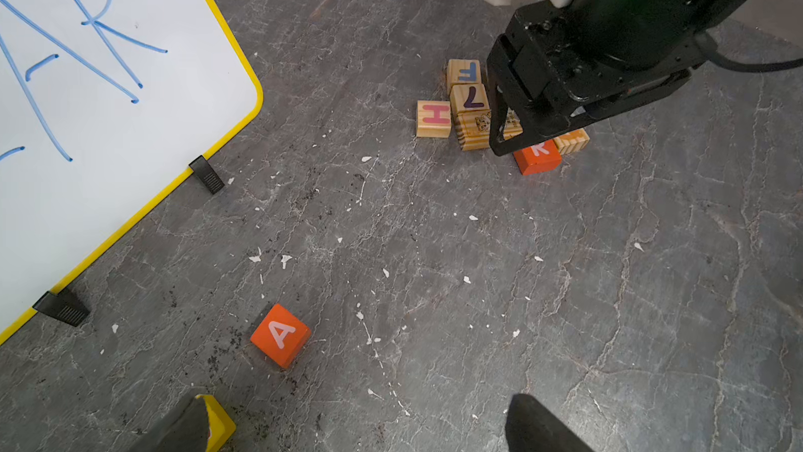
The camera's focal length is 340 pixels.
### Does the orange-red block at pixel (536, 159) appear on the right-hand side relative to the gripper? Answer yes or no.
yes

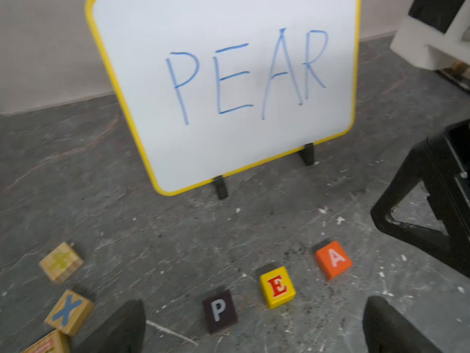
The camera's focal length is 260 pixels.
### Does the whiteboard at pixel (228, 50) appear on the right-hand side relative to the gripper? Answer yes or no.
no

